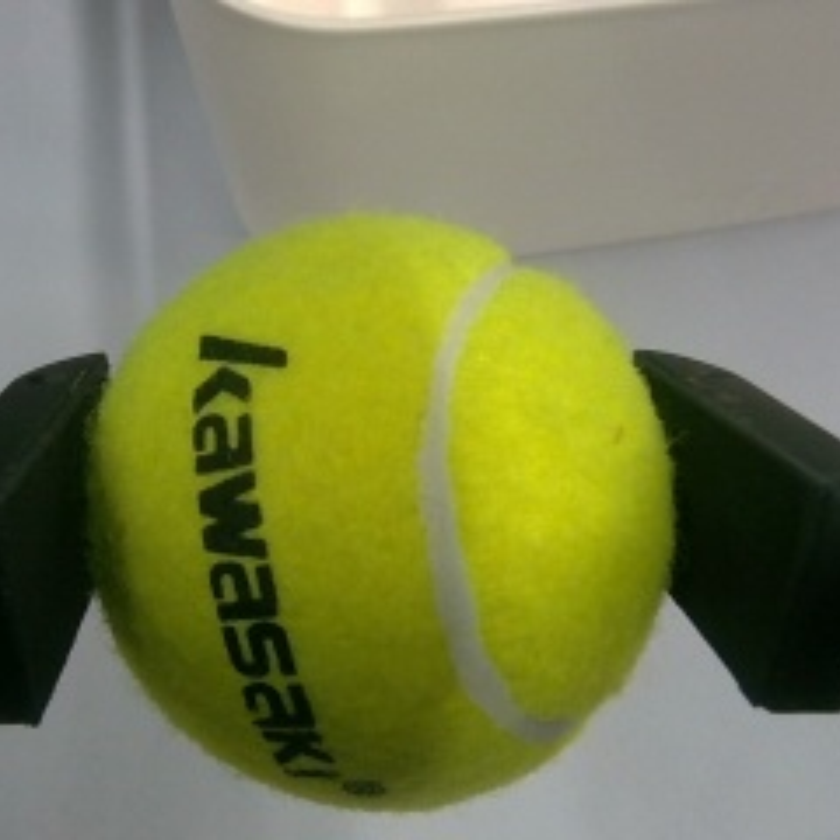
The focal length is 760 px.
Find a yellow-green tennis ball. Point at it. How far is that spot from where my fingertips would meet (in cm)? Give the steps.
Where the fingertips would meet: pixel (373, 463), depth ≈ 11.2 cm
Yellow-green tennis ball: pixel (383, 516), depth ≈ 7.0 cm
Ahead = object depth - fingertip depth = 7.0 - 11.2 = -4.2 cm
Right of the fingertips ≈ -0.2 cm
Down from the fingertips ≈ 0.2 cm
Straight-line distance = √(ahead² + right² + down²) = √((-4.2)² + (-0.2)² + 0.2²) = 4.2 cm
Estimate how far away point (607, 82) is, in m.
0.152
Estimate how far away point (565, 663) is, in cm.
7.4
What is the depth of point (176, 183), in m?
0.274
